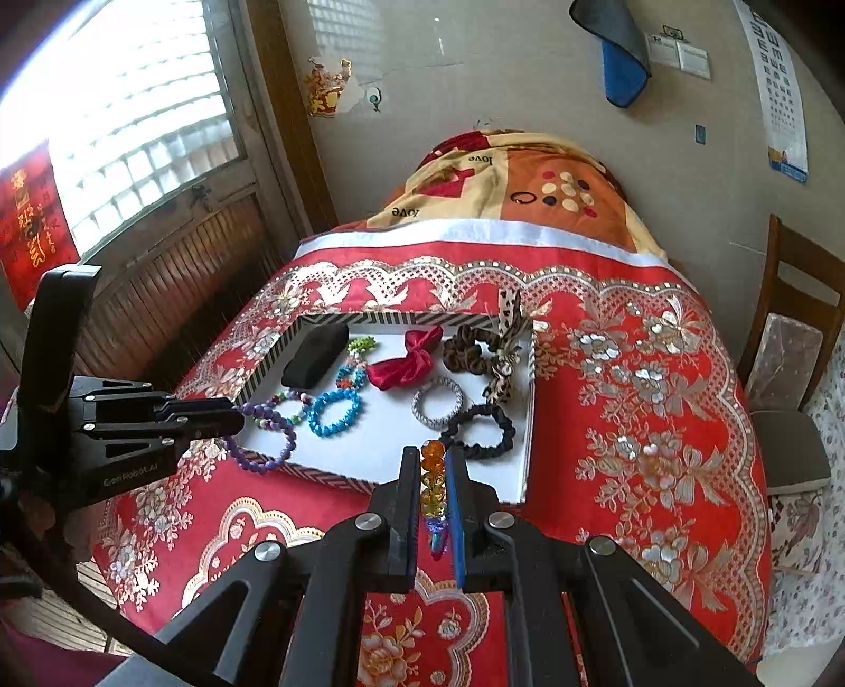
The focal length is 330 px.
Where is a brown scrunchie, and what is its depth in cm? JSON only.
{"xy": [462, 354], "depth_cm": 36.9}
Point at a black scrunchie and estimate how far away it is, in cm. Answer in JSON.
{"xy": [476, 452], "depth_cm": 28.2}
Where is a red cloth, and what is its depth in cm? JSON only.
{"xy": [406, 370], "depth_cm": 35.4}
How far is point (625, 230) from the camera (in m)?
0.467
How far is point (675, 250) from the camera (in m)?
0.614
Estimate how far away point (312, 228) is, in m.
0.858
